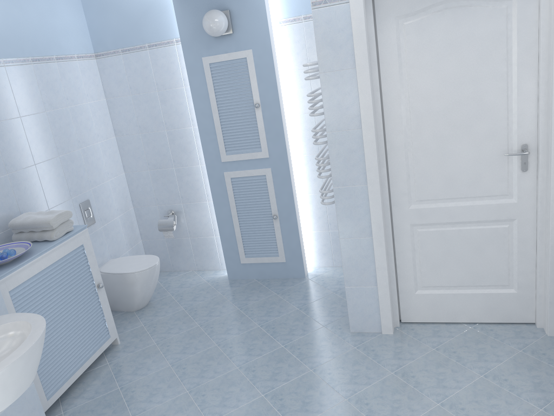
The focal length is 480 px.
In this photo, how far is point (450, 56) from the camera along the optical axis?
2588mm

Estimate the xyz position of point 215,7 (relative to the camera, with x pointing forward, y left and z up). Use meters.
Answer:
(3.49, 0.45, 1.45)

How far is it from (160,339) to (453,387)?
1989mm

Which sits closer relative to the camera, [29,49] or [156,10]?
[29,49]

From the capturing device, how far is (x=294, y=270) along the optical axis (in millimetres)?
4038

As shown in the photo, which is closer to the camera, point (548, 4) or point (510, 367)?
point (548, 4)

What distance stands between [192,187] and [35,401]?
2.13 meters

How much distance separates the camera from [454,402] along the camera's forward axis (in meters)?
2.44

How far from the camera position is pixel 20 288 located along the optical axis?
8.73 ft

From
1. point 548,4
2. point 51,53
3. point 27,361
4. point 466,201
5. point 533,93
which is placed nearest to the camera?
point 27,361

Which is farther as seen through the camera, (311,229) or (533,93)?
(311,229)

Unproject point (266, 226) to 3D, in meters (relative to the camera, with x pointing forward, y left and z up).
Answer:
(3.96, 0.09, -0.15)

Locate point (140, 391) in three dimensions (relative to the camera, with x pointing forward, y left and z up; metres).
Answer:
(2.91, 0.83, -1.11)

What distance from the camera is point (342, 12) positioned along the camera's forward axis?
254 centimetres

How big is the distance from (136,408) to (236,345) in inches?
29.4

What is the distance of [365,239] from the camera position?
115 inches

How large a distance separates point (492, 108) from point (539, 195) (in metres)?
0.55

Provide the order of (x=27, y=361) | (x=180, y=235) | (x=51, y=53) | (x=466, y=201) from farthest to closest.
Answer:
(x=180, y=235) → (x=51, y=53) → (x=466, y=201) → (x=27, y=361)

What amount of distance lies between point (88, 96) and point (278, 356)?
2595 mm

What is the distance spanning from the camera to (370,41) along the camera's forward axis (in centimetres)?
262

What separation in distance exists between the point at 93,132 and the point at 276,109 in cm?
156

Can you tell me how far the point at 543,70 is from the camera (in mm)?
2460

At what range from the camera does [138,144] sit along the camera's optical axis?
13.9 ft
